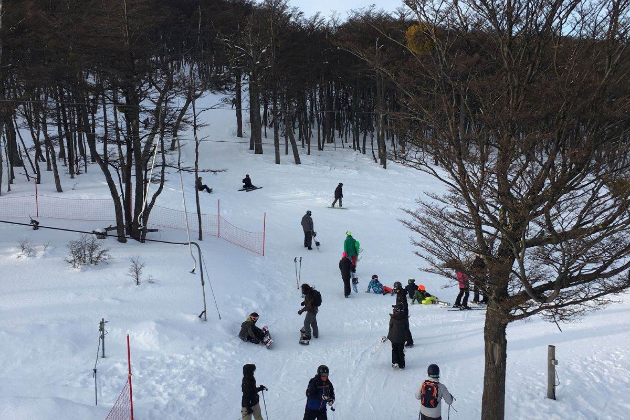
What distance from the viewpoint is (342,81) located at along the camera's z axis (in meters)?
44.8

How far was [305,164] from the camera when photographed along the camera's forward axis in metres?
36.3

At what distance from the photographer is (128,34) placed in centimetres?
1580

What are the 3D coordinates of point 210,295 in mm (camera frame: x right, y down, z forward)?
(-2752, 2253, 12906)

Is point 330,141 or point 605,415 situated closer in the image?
point 605,415

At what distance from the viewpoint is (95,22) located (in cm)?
1686

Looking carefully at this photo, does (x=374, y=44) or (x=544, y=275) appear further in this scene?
(x=374, y=44)

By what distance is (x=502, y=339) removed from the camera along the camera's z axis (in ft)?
26.2

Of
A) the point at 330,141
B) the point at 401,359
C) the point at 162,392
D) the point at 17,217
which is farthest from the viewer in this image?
the point at 330,141

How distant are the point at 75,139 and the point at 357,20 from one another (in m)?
24.1

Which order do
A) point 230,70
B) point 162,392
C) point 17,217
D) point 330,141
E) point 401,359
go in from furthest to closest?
point 330,141 > point 230,70 > point 17,217 > point 401,359 > point 162,392

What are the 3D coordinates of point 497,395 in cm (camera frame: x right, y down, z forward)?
(298, 302, 797)

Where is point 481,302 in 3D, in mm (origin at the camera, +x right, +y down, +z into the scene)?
(4973, 2749, 14578)

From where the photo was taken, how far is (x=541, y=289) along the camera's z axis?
7031mm

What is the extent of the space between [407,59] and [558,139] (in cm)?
3168

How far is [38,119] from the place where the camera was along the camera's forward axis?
20.2 meters

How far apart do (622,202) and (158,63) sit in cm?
1451

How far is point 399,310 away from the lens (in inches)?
395

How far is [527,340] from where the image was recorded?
11.8m

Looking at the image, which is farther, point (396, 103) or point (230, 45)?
point (396, 103)

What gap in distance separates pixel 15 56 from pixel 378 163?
83.9ft

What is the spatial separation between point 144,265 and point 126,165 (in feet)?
13.9

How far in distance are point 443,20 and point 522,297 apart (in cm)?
444
